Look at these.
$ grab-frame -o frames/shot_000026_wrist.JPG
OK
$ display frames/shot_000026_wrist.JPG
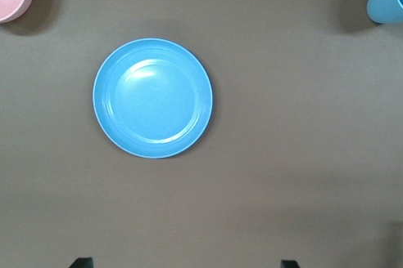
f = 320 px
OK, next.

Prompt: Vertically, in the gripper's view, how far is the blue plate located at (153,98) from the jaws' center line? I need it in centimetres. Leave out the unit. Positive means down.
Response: -10.8

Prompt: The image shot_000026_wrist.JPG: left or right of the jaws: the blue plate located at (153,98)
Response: left

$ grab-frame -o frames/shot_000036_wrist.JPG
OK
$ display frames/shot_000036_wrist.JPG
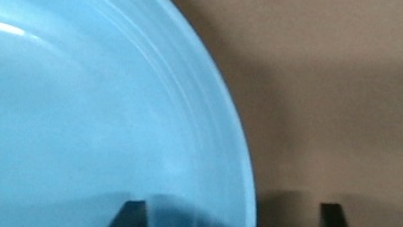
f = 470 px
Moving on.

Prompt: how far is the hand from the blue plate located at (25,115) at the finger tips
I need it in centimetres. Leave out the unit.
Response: 8.1

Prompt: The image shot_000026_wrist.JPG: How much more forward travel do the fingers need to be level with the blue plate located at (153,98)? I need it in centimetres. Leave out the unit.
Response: 39.7

